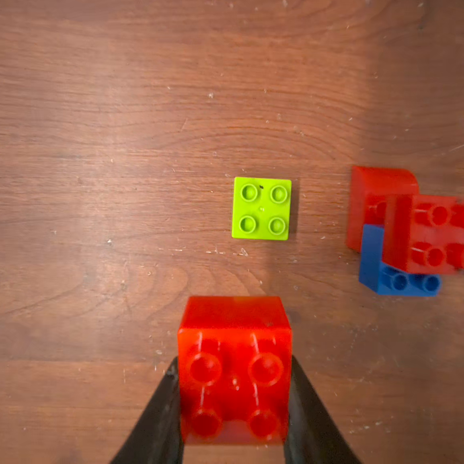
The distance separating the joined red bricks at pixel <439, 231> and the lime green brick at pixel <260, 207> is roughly 3.2 inches.
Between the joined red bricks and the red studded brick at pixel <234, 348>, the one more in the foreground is the red studded brick.
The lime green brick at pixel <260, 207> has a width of 1.3 inches.
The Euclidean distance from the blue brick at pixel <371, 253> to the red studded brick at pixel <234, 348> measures 3.9 inches.
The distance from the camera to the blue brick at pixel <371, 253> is 5.6 inches.
